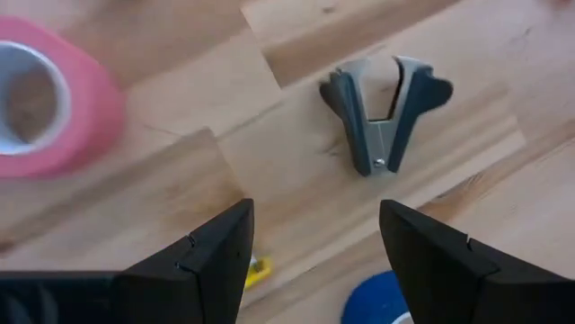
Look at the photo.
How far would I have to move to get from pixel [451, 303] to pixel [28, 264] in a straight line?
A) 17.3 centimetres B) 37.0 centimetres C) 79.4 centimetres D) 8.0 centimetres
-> A) 17.3 centimetres
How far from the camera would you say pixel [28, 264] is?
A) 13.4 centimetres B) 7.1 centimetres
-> A) 13.4 centimetres
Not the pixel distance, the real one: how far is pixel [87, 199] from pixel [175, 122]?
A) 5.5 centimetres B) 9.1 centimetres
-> A) 5.5 centimetres
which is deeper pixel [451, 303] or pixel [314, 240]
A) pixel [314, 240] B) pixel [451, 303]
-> A) pixel [314, 240]
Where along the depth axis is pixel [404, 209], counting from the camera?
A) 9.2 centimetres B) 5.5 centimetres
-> A) 9.2 centimetres
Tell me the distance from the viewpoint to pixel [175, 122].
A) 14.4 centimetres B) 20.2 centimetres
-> A) 14.4 centimetres
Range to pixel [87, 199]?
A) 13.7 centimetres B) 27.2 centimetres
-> A) 13.7 centimetres
